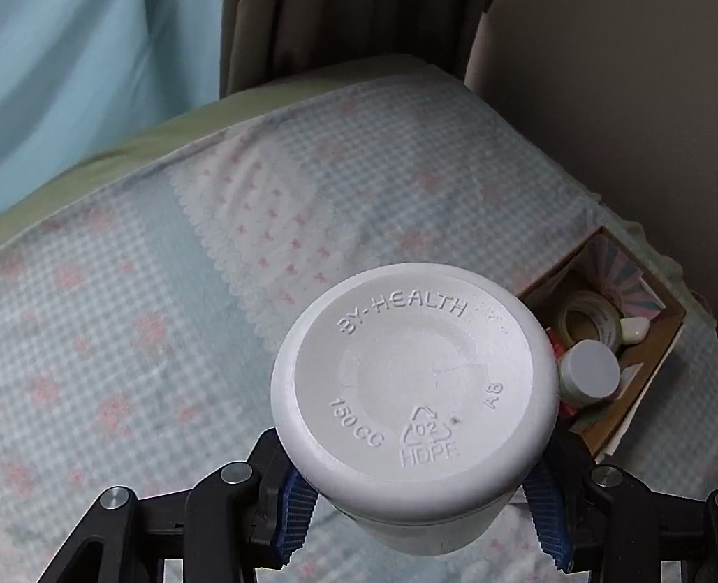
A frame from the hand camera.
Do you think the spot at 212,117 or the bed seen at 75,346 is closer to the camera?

the bed seen at 75,346

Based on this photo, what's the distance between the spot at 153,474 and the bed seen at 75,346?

7.4 in

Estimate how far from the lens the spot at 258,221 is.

22.3 in

